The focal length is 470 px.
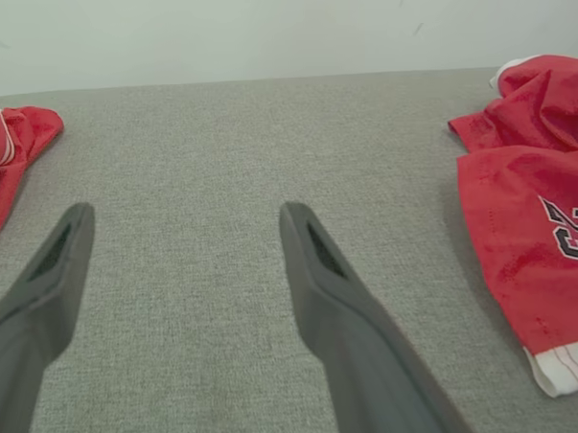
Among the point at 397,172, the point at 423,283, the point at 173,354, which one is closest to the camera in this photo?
the point at 173,354

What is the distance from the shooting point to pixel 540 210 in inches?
10.30

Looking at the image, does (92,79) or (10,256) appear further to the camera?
(92,79)

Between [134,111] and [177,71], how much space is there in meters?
0.237

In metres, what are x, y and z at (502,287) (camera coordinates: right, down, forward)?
(0.092, 0.031, 0.237)

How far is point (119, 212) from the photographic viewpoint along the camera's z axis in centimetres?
26.3

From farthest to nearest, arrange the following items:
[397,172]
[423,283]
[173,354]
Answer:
[397,172] → [423,283] → [173,354]

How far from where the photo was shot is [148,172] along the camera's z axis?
29.4 centimetres

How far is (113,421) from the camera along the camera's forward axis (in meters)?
0.180

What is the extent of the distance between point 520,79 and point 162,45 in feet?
1.295

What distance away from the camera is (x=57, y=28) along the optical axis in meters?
0.514

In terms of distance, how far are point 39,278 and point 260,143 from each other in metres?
0.262

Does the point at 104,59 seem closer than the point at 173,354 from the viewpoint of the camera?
No

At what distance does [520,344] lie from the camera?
225 mm

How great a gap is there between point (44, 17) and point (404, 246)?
49.4cm

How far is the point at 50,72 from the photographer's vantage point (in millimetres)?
542

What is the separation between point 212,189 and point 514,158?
163 mm

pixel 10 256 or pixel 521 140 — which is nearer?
pixel 10 256

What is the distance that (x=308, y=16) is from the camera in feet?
1.919

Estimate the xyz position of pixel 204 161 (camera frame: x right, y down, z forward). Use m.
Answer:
(-0.055, -0.036, 0.308)

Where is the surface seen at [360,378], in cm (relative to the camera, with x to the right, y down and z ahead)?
(0.9, 2.3, 7.2)

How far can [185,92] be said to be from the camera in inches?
16.01
